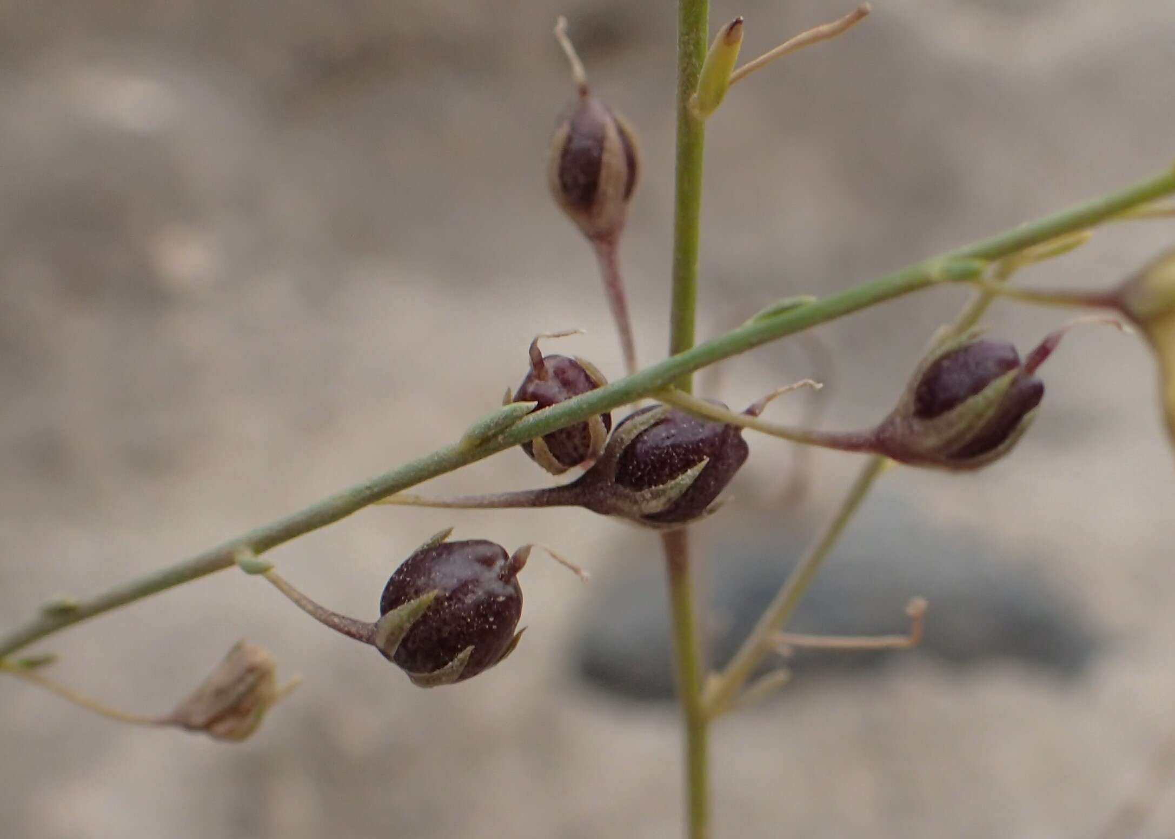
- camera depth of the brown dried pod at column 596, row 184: 49 millimeters
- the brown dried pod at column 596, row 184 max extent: 10 millimeters
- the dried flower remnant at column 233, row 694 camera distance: 50 millimeters
